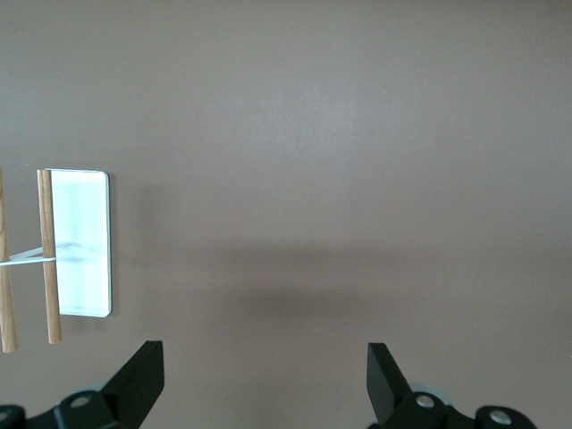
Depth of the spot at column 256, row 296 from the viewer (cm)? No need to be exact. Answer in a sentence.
From the viewpoint of this photo, the spot at column 256, row 296 is 55cm away.

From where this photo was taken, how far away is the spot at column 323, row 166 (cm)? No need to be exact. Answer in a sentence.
The camera sees the spot at column 323, row 166 at a depth of 52cm.

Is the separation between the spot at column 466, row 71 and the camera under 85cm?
yep

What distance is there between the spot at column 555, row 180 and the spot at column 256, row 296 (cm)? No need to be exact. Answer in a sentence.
distance from the spot at column 555, row 180 to the spot at column 256, row 296 is roughly 48cm

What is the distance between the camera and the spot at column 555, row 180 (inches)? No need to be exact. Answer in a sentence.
From the lens, the spot at column 555, row 180 is about 20in away.

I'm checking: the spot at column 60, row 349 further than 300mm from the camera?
yep

